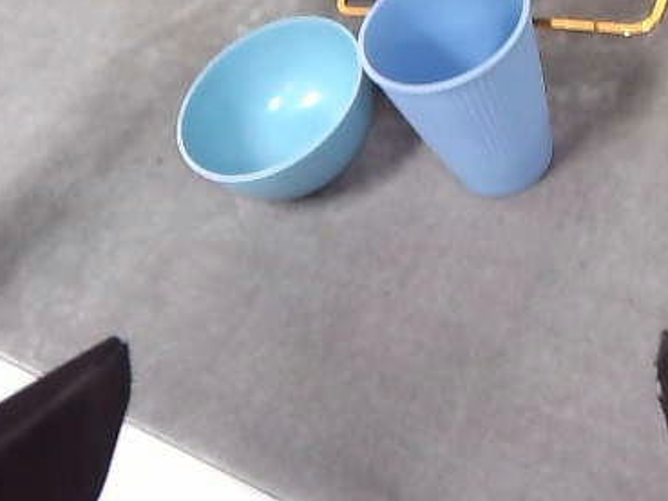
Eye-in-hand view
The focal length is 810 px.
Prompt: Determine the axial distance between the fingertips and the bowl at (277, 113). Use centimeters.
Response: around 39.0 centimeters

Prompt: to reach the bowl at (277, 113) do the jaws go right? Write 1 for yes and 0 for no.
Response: 0

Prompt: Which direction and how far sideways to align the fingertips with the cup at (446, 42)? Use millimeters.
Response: right 26 millimeters

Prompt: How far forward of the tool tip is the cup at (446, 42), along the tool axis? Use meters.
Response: around 0.312 meters

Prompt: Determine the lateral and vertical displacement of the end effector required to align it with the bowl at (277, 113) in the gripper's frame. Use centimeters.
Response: left 7.4 centimeters; down 8.4 centimeters

